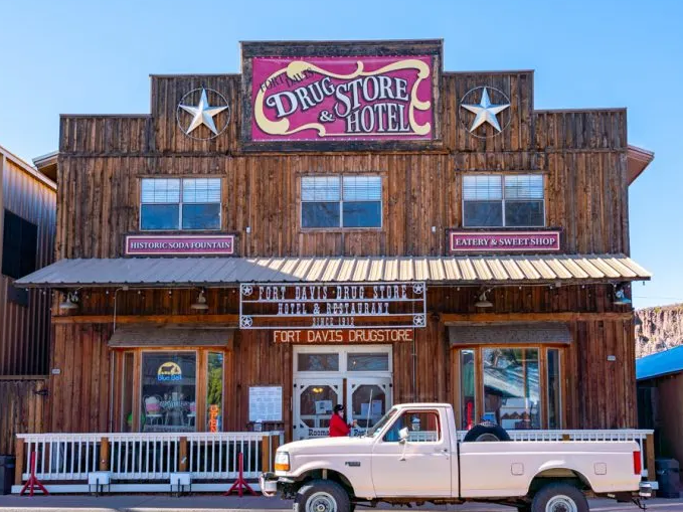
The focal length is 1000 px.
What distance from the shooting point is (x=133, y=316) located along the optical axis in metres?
19.9

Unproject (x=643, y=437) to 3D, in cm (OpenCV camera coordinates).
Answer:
(541, 324, 1780)

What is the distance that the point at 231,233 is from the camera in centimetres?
2028

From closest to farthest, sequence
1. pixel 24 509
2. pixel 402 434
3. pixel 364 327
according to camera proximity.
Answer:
pixel 402 434 < pixel 24 509 < pixel 364 327

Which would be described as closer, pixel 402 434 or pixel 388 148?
pixel 402 434

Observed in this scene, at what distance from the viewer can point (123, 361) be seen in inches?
789

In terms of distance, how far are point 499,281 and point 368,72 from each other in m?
5.59

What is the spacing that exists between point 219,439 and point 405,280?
4.35m

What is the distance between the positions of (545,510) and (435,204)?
8.23 m

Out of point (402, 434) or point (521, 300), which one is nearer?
point (402, 434)

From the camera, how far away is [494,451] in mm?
13376

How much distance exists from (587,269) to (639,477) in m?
5.90

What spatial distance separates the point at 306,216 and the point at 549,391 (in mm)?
5969

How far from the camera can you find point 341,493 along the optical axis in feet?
43.8

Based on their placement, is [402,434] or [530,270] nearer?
[402,434]

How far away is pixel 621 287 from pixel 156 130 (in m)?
9.91

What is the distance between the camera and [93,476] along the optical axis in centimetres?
1765

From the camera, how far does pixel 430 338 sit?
1958cm

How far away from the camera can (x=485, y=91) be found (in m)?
20.3

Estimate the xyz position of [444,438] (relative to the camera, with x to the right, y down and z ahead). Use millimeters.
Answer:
(1384, 2452, 13472)

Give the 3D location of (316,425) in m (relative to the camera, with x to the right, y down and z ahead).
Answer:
(-0.49, 3.33, 19.71)

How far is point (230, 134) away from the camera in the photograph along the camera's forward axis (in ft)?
67.5

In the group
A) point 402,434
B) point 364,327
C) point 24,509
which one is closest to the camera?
point 402,434
